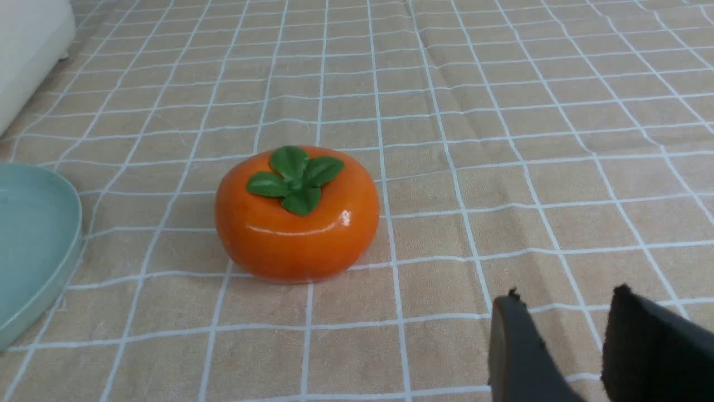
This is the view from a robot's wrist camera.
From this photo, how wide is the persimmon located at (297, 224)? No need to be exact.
0.09 m.
